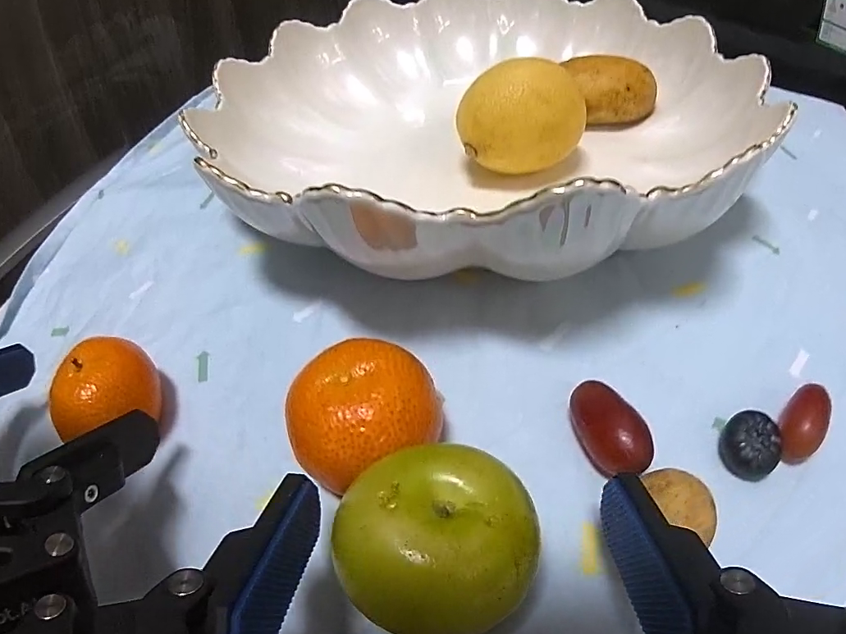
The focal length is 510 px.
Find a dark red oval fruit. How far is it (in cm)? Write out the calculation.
Pixel: (609, 426)
Edge pixels: (583, 450), (633, 410)
Size in the image = √((633 − 583)² + (450 − 410)²) = 64 px
Actual size ≈ 1.9 cm
Depth = focal length × actual size ÷ size in the image = 510 × 1.9 ÷ 64 = 15.1 cm
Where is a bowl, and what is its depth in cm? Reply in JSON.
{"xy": [326, 142], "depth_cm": 26.2}
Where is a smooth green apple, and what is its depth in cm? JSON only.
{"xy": [436, 534], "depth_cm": 9.7}
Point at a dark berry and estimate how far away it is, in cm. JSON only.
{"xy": [750, 438], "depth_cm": 13.5}
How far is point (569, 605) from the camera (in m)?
0.120
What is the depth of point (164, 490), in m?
0.146
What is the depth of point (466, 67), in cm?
30.1
